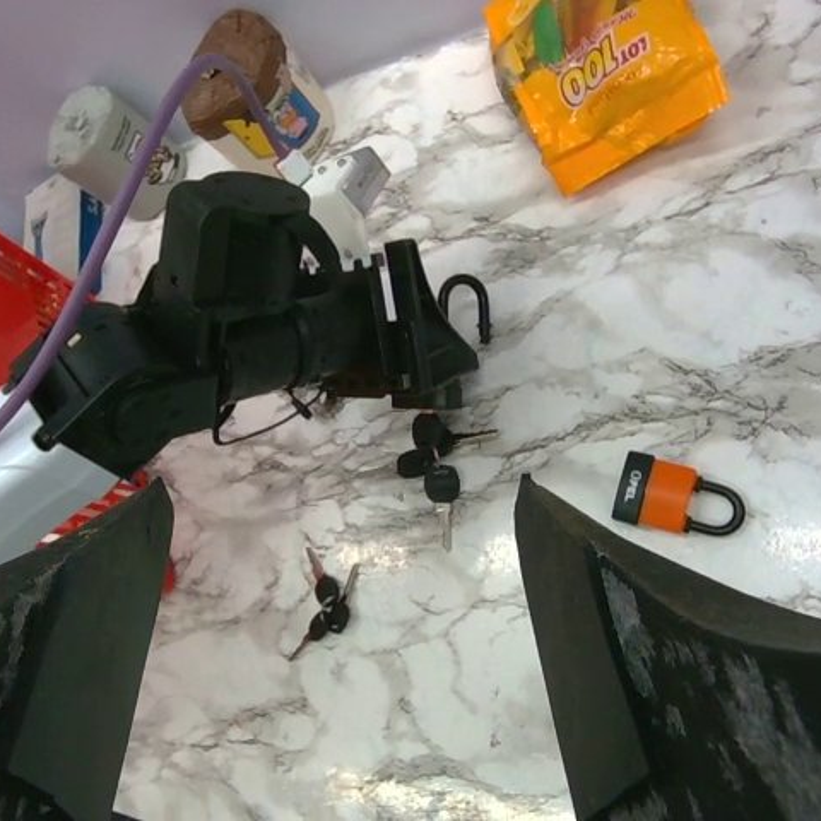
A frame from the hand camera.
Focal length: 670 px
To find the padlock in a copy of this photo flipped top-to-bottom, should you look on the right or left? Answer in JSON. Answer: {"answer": "right"}
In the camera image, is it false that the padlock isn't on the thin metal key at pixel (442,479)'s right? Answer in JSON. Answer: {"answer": "yes"}
